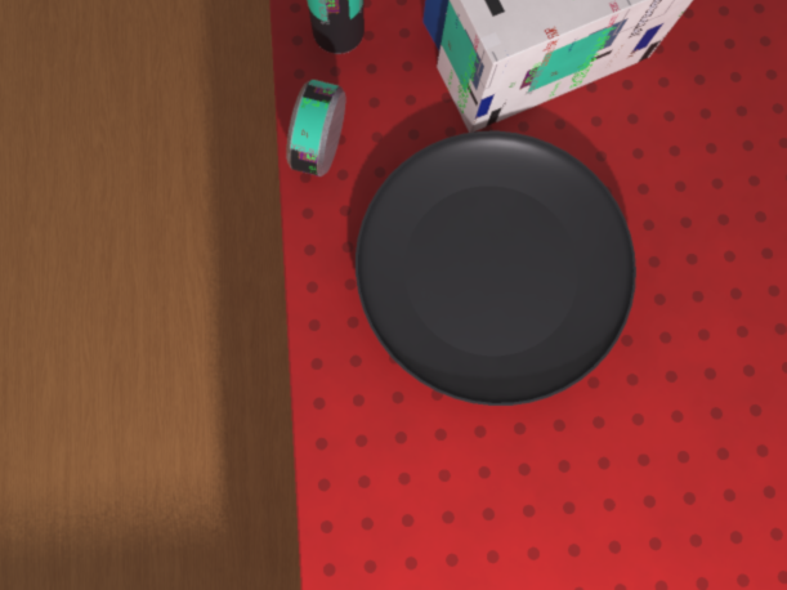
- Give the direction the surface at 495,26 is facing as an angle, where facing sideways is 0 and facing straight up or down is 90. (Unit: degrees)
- 90 degrees.
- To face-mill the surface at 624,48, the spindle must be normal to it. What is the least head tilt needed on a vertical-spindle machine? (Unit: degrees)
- 90 degrees.
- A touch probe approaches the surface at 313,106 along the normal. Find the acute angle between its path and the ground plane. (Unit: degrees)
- 85 degrees.
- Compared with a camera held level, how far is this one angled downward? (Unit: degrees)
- 80 degrees.
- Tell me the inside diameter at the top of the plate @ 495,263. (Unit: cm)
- 25.5 cm.
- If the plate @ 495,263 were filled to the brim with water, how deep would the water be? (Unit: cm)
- 2.6 cm.
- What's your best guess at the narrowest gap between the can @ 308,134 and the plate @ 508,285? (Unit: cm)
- 5.1 cm.
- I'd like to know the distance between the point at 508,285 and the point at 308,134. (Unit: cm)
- 23.5 cm.
